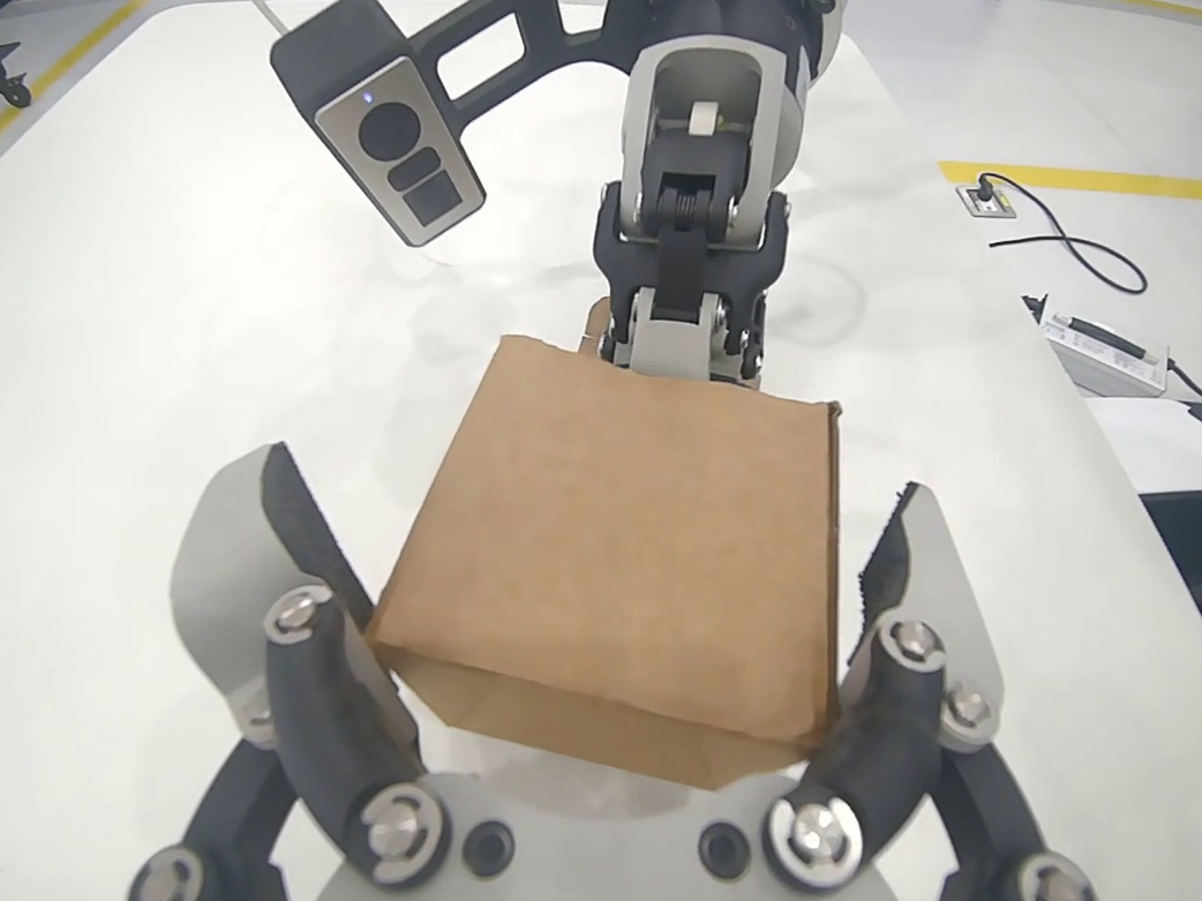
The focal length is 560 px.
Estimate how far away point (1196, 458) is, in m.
0.524
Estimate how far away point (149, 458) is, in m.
0.200
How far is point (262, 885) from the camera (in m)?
0.065
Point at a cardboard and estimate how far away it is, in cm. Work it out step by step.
Pixel: (614, 579)
Opposite edges: (415, 520), (835, 610)
Apparent size = sqrt((835 - 415)^2 + (610 - 520)^2) = 430 px
Real size: about 8.0 cm
Distance = focal length * real size / apparent size = 560 * 8.0 / 430 = 10.4 cm
